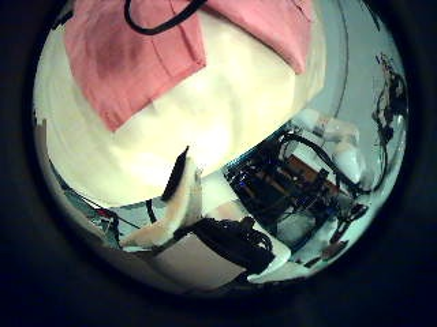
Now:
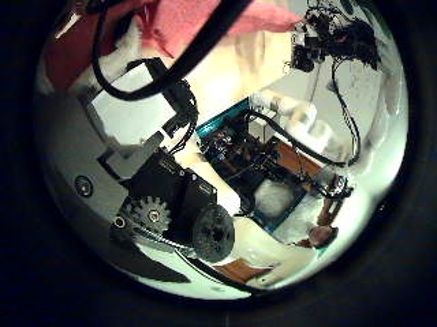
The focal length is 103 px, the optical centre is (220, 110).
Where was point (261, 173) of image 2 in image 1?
[285, 200]
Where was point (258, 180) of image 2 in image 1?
[282, 208]
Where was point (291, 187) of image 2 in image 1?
[313, 213]
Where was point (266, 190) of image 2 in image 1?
[289, 219]
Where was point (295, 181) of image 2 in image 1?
[318, 207]
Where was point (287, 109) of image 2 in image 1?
[333, 134]
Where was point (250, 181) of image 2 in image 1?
[273, 210]
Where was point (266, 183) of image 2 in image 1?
[291, 211]
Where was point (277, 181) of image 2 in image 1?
[300, 210]
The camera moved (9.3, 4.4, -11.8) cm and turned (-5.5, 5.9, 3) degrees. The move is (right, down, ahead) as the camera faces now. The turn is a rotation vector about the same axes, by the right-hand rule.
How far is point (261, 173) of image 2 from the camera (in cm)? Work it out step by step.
Same point in image 1: (285, 200)
Lens distortion: too large to triangulate
Estimated depth ≈ 64.6 cm
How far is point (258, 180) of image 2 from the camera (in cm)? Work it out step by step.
Same point in image 1: (282, 208)
Lens distortion: too large to triangulate
Estimated depth ≈ 60.5 cm
